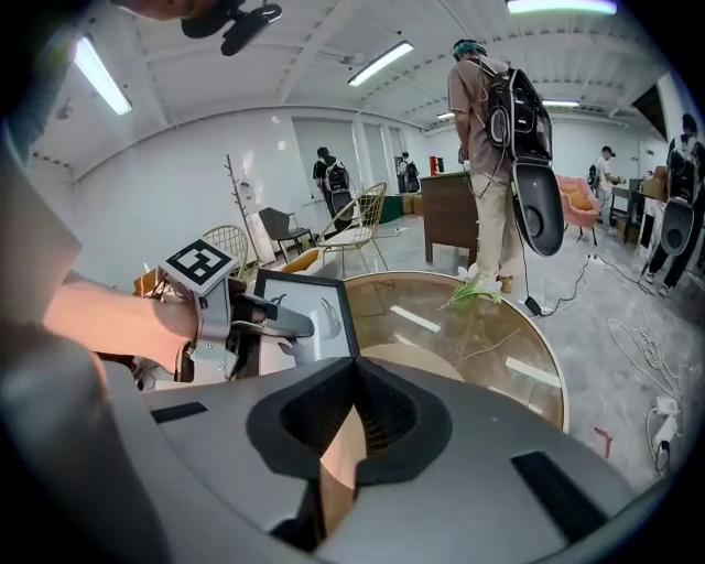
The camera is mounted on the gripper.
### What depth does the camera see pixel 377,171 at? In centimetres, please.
365.2

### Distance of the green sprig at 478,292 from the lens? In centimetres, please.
29.1

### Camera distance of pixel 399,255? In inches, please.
69.6

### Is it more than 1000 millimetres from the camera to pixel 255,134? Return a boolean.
true

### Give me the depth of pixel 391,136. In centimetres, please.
366.2

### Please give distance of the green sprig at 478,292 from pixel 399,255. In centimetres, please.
151.9

